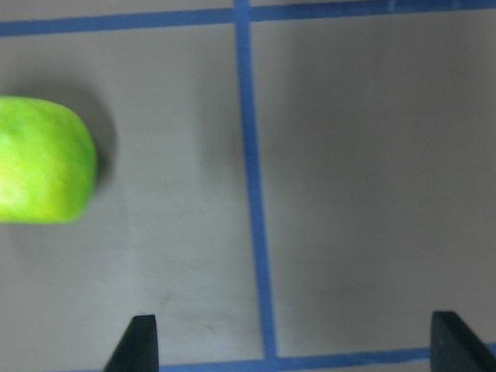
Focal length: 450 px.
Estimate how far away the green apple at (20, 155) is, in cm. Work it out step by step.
True size ≈ 6.7 cm
Edges: (20, 97), (20, 221)
Size in pixels = 221 - 97 = 124 px
Depth = focal length * true size / size in pixels = 450 * 6.7 / 124 = 24.3 cm
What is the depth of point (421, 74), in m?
0.300
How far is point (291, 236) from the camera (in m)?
0.307
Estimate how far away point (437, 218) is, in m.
0.309
